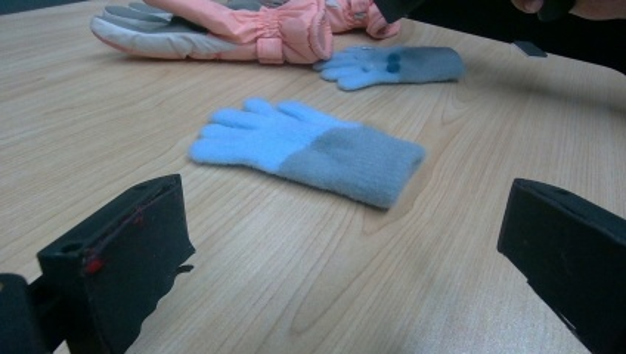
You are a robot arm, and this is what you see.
Question: Estimate depth: pixel (x=191, y=49).
Answer: 279 mm

Question: Depth estimate for pixel (x=459, y=319), please.
Answer: 129 mm

Question: Depth estimate for pixel (x=272, y=189), please.
Answer: 178 mm

Question: What distance is pixel (x=220, y=227) from the camera at?
Answer: 156 mm

Question: How far off is pixel (x=309, y=285) from whoever took this picture?
Answer: 136 mm

Question: distance from camera to pixel (x=37, y=143)?
Answer: 195 mm

